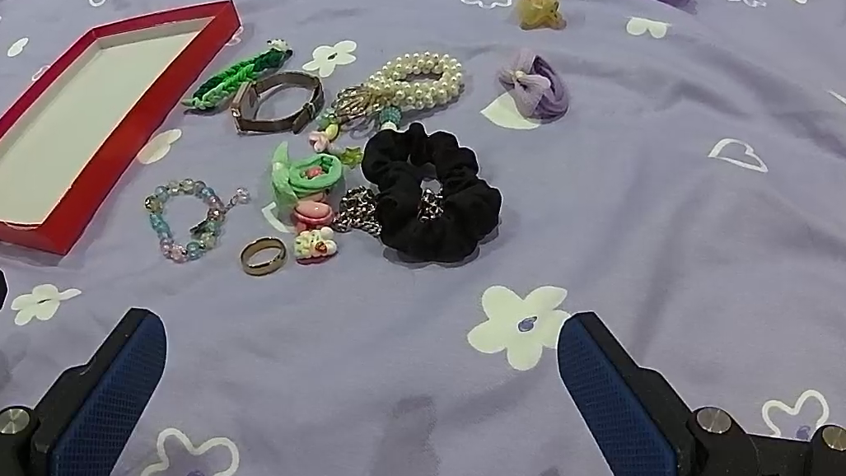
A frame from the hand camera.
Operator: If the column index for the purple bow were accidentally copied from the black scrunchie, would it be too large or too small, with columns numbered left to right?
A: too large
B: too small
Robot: B
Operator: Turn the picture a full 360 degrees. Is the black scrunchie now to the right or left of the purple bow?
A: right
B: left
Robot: B
